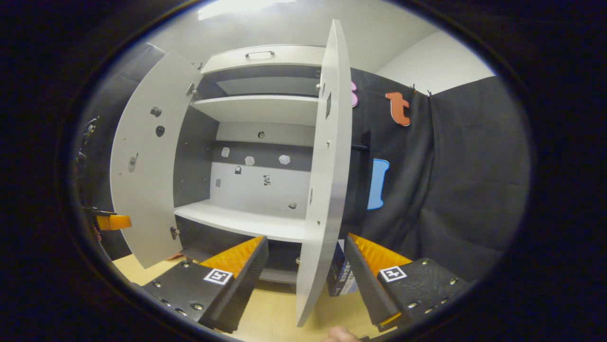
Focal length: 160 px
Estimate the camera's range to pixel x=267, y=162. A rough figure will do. 27 in
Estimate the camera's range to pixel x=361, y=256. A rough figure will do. 4 in
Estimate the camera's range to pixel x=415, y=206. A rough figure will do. 26 in
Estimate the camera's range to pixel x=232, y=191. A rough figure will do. 28 in
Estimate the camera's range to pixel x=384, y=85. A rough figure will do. 28 in
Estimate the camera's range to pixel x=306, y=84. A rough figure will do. 21 in
